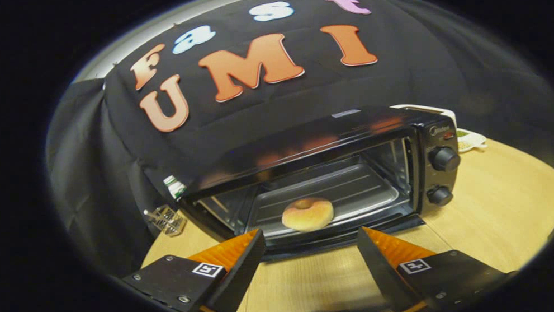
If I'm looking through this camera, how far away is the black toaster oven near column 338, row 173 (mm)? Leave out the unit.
361
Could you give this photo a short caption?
Gripper reaching toward a bun at a toaster oven
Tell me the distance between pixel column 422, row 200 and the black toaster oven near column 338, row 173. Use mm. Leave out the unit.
195
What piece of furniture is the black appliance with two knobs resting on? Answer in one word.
Table
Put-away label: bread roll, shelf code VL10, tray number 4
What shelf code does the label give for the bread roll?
Shelf code VL10
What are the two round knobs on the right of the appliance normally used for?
They are normally turned to adjust settings such as the temperature and cooking time.
